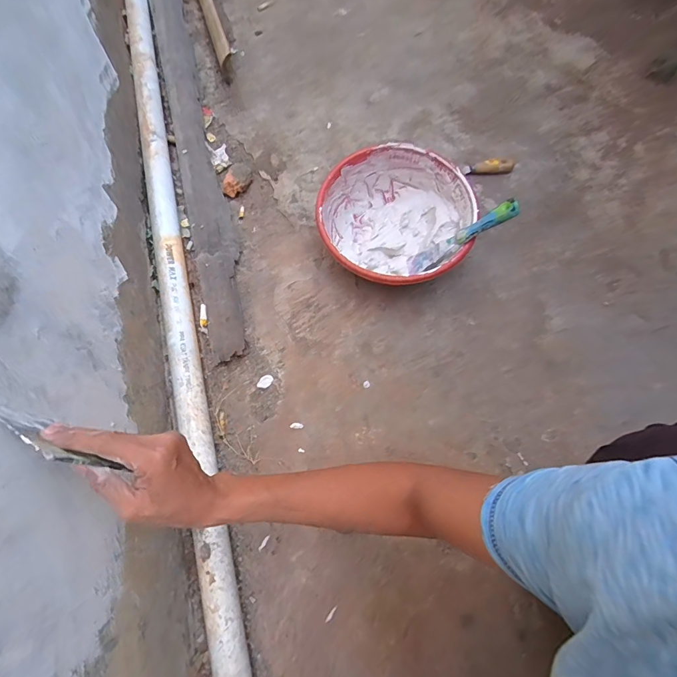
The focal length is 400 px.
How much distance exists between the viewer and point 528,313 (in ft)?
2.239

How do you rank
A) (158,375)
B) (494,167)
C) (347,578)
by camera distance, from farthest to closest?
1. (494,167)
2. (158,375)
3. (347,578)

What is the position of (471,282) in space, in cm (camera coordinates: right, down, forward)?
(23.6, -9.9, 70.8)

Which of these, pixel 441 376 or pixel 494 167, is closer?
pixel 441 376

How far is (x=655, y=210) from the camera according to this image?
2.465ft

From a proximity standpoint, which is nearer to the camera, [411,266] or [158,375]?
[158,375]

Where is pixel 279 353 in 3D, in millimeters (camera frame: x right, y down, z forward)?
(-100, 27, 671)

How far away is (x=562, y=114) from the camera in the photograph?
2.690 feet

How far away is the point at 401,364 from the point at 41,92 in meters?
0.613

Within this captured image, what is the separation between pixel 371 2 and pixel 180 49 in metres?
0.462

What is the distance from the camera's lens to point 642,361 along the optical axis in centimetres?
65.2

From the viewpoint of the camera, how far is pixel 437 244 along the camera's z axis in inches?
26.27

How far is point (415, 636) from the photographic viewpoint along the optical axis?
21.41 inches

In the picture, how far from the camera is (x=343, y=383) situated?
0.646 m

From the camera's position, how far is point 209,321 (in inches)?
26.41

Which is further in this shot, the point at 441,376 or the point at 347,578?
the point at 441,376

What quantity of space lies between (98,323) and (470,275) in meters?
0.584

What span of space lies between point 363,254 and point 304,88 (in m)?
0.477

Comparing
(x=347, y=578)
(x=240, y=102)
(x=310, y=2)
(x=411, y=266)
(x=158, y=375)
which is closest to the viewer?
(x=347, y=578)

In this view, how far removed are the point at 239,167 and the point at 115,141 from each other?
0.219 metres

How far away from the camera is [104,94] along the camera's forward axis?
2.225 feet

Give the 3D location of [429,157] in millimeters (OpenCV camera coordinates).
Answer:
(157, -311, 689)

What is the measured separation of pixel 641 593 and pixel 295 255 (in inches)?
25.67
